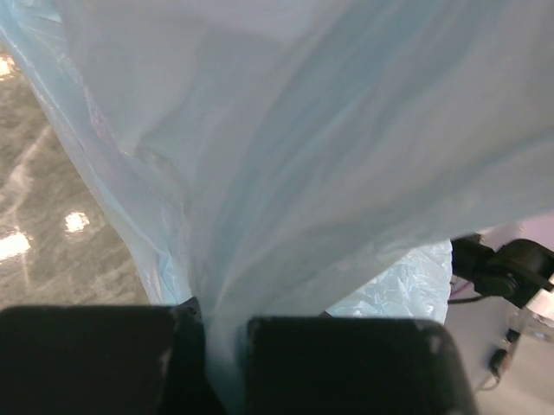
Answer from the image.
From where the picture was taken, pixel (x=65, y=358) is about 0.031 metres away.
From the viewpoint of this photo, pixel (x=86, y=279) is 0.272 metres away.
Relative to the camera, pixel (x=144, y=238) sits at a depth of 0.274 metres.
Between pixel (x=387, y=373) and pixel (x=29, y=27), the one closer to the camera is pixel (x=387, y=373).
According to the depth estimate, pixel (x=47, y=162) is 0.237 metres from the camera.
